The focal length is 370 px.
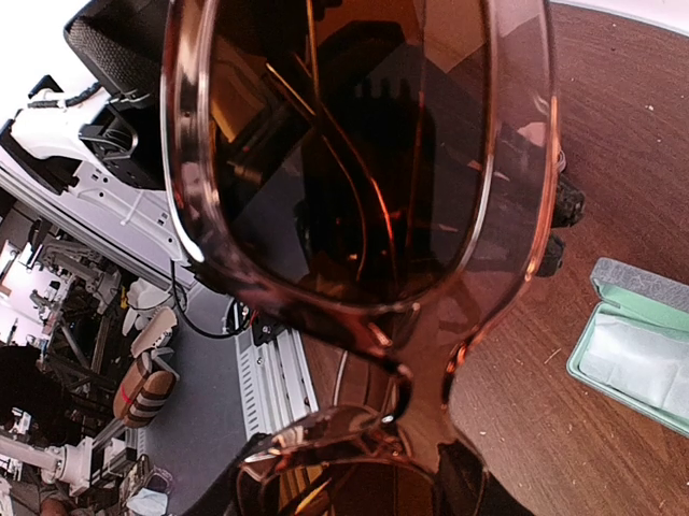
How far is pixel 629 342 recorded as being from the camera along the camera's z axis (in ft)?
0.720

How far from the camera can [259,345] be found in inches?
20.43

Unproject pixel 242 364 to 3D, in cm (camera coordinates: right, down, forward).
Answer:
(-16.3, 16.6, 52.3)

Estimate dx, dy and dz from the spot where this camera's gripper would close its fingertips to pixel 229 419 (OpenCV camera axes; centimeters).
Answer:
(-17.6, 18.4, 38.3)

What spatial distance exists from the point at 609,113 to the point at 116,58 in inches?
18.46

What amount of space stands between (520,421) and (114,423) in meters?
0.874

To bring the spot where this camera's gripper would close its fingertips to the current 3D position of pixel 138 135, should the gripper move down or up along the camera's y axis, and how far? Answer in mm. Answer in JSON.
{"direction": "up", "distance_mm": 123}

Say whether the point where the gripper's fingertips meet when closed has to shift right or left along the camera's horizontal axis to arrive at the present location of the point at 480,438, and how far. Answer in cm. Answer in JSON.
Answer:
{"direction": "right", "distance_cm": 11.0}

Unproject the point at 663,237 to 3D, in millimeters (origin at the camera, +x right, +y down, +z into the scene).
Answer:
(281, -17, 243)

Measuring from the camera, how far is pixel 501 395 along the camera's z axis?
282mm

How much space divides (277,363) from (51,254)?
45.89 inches

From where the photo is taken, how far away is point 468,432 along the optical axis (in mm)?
281

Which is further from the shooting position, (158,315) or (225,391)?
(158,315)

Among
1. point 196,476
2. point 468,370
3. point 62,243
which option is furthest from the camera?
point 62,243

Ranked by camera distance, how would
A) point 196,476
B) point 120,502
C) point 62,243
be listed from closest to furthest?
point 196,476
point 120,502
point 62,243

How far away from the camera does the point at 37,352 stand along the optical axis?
7.596ft

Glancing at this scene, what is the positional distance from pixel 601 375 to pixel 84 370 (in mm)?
3923

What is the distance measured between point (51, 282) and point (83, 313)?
0.522m

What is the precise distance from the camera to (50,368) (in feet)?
7.812

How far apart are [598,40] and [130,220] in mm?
704

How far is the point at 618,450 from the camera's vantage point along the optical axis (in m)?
0.194

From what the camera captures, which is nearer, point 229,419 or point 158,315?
point 229,419

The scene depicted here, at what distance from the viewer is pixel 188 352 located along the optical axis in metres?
0.647

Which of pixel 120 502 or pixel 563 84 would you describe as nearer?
pixel 563 84

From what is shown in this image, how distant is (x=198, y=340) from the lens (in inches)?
25.49

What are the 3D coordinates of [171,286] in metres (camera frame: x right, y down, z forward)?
(-0.405, 0.070, 0.764)

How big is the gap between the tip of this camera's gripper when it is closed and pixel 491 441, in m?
0.232
